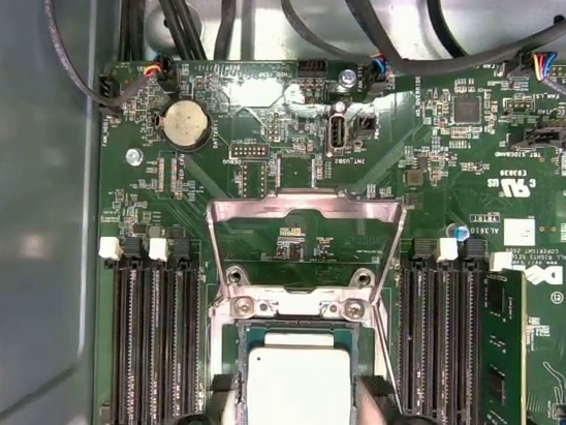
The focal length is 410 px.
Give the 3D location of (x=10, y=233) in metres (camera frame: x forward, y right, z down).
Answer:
(0.126, -0.087, 0.007)

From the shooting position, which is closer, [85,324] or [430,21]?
[85,324]

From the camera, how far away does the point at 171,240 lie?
0.586 ft

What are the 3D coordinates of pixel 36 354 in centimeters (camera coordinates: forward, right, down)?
(14.0, -8.7, 5.0)

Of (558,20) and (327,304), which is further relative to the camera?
(558,20)

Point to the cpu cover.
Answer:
(300, 205)

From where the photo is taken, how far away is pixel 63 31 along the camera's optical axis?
6.12 inches

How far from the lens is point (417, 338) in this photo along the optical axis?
17.4 cm

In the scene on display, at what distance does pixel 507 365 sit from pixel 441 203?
6.8 centimetres

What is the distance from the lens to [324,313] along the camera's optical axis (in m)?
0.171

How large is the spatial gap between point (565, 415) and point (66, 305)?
212 millimetres

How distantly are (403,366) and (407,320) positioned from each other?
20mm

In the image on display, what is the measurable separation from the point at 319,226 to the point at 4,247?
4.61 inches

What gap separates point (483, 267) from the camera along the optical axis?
16.8 centimetres

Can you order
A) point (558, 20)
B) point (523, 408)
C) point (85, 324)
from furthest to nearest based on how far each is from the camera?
point (558, 20) > point (85, 324) > point (523, 408)

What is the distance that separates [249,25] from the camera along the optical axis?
19.9 centimetres

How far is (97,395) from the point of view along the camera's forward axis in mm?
176

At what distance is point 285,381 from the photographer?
0.168 m
